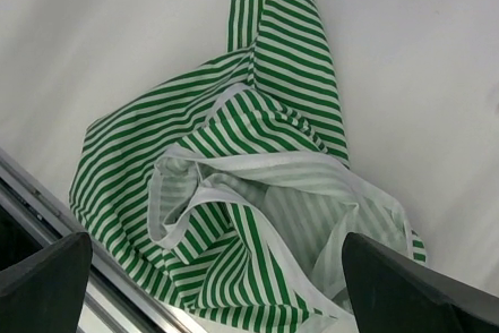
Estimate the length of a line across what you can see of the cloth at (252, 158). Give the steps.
Actual size ≈ 23.9 cm
Edges: (114, 256), (338, 98)
Size in the image = √((338 - 114)² + (256 - 98)²) = 274 px
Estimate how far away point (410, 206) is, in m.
0.36
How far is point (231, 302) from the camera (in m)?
0.33
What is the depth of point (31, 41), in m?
0.54
